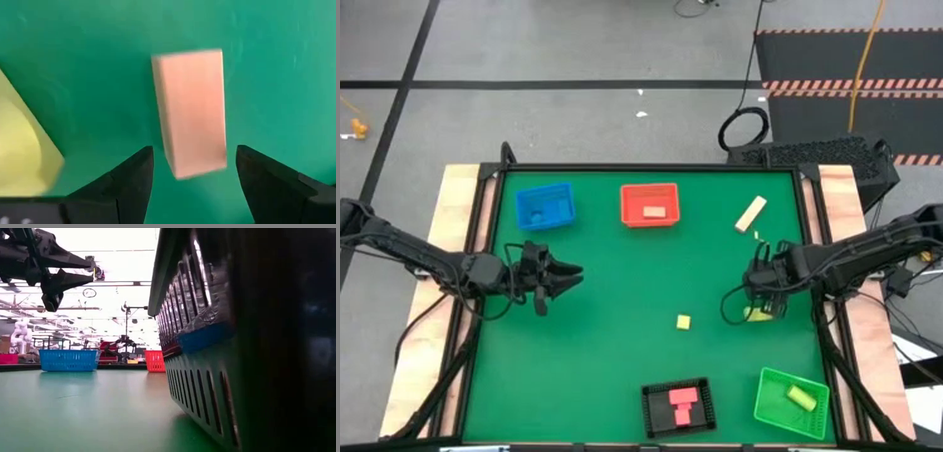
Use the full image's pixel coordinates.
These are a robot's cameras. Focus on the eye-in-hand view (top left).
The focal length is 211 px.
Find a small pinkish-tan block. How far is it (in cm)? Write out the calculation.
Location: (191, 111)
Opposite edges: (186, 52), (199, 175)
Span in the image = sqrt((199 - 186)**2 + (175 - 52)**2) = 124 px
Real span ~ 5.3 cm
Distance = focal length * real span / span in the image = 211 * 5.3 / 124 = 9.0 cm
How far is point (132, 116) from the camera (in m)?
0.11
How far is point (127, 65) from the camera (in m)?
0.10
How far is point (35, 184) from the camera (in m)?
0.09
